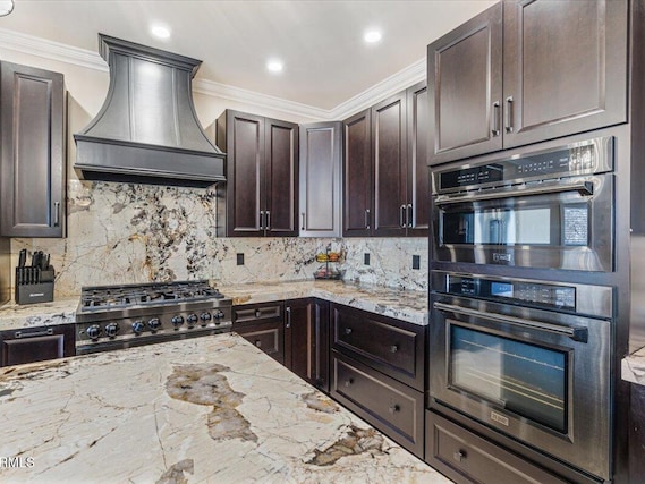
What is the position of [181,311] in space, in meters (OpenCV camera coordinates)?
(-0.98, 0.48, 2.41)

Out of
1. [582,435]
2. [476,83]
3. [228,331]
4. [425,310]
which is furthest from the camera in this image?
[228,331]

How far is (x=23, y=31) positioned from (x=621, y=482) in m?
4.03

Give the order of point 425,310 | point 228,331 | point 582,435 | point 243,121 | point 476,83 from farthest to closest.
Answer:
point 243,121
point 228,331
point 425,310
point 476,83
point 582,435

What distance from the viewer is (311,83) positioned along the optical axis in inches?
124

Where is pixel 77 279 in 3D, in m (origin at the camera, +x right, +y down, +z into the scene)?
(-1.88, 0.29, 2.65)

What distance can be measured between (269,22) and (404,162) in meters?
1.30

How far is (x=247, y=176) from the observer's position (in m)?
3.05

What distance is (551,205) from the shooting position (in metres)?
1.49

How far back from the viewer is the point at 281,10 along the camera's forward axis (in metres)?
2.12

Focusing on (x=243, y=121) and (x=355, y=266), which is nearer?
(x=243, y=121)

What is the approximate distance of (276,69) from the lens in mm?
2884

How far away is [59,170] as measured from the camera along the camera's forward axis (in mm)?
2327

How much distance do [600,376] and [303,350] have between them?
2081 millimetres

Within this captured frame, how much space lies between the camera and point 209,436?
705 millimetres

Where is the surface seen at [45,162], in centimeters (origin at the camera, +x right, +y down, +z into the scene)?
(-185, -53, 229)

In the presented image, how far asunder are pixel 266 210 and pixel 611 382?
2548mm

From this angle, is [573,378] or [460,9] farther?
[460,9]

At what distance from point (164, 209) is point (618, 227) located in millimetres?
2982

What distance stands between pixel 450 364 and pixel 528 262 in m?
0.70

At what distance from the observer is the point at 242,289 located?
300 centimetres

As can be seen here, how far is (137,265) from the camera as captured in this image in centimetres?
289

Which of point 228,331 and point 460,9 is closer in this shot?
point 460,9
